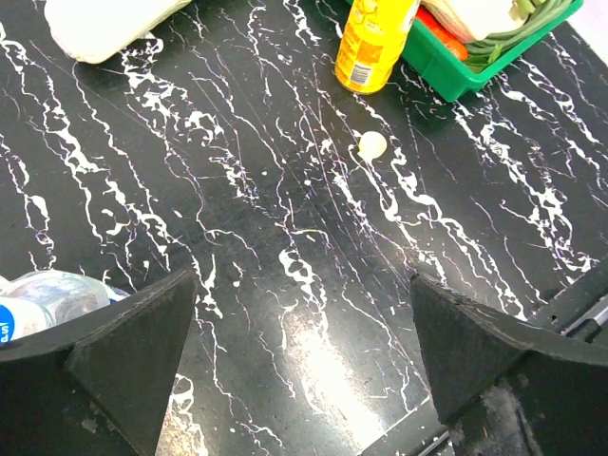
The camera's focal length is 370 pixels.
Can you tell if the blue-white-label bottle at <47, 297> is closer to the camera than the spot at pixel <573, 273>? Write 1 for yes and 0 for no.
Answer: 1
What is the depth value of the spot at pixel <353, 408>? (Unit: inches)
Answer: 14.0 in.
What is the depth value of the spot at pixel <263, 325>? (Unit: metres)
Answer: 0.364 m.
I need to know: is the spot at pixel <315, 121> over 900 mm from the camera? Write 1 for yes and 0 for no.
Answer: 0
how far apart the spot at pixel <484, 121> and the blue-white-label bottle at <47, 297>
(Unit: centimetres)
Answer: 50.4 cm.
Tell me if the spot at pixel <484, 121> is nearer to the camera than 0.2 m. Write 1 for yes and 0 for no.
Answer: 0
